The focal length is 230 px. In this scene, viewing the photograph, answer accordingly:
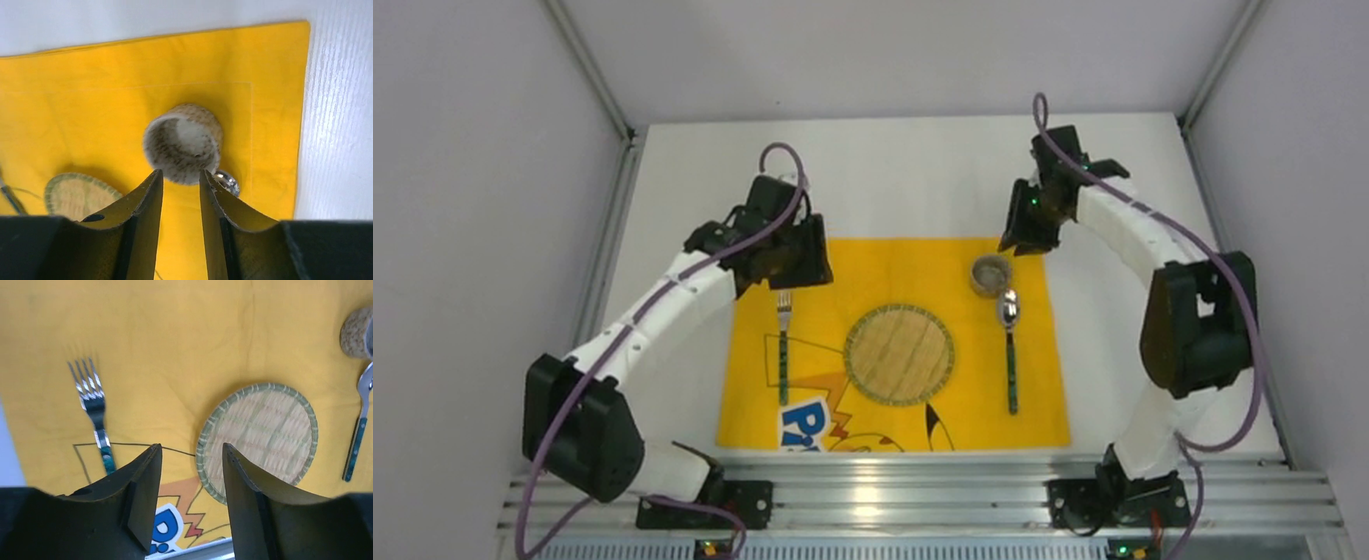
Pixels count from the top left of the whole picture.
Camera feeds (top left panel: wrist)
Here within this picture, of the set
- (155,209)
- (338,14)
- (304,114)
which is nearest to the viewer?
(155,209)

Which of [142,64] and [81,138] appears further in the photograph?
[81,138]

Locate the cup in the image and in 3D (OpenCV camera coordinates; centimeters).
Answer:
(183, 143), at (-0.3, 0.1, 23.7)

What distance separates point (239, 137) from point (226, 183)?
4.6 centimetres

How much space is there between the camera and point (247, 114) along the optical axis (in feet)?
0.677

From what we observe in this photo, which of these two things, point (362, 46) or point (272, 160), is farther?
point (272, 160)

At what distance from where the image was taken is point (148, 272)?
9.1 cm

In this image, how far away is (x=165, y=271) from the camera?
36.3 cm

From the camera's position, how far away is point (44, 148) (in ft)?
1.035

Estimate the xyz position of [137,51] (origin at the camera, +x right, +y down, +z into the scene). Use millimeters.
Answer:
(-46, -84, 211)

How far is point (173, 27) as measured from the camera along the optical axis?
192mm

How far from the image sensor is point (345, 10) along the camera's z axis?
15.4 cm

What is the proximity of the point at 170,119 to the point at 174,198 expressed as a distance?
0.107 meters

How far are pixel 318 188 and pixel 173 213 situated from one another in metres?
0.170

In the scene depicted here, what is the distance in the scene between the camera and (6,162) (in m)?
0.361

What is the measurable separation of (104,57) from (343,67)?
8.17 inches

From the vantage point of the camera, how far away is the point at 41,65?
0.827ft

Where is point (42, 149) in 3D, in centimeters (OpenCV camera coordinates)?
(-20.3, 1.1, 31.9)
